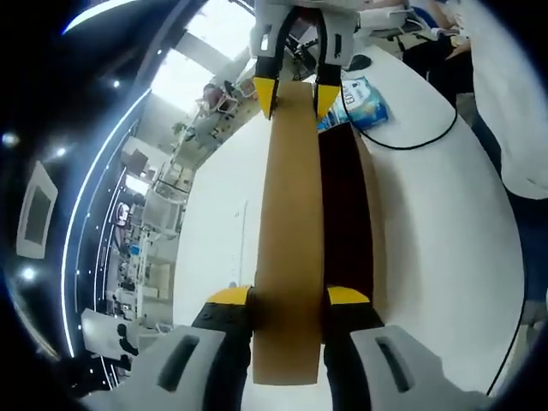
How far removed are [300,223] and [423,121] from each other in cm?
32.5

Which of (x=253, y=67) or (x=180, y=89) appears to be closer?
(x=253, y=67)

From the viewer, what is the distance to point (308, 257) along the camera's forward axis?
108mm

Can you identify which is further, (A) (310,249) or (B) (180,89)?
(B) (180,89)

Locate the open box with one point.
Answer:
(374, 214)

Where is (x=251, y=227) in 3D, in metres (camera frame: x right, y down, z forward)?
(-0.087, 0.050, 0.461)

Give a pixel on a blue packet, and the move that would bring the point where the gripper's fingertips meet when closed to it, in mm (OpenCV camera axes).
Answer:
(364, 101), offset (153, -252, 149)

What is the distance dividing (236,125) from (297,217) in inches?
135.22

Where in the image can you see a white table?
[445, 231]

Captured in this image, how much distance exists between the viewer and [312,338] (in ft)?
0.287

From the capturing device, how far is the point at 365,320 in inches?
2.57

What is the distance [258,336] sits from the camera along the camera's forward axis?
0.089 metres

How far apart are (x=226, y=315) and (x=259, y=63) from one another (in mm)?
201

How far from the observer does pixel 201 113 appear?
2.966 metres

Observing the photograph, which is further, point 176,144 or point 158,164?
point 158,164

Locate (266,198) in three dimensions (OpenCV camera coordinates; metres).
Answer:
(-0.012, -0.007, 0.124)

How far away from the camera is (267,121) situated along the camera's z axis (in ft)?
2.068

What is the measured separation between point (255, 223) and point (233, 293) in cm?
36.1

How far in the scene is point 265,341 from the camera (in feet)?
0.287

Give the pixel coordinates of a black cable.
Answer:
(417,146)

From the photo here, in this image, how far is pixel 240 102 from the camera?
303.7 centimetres
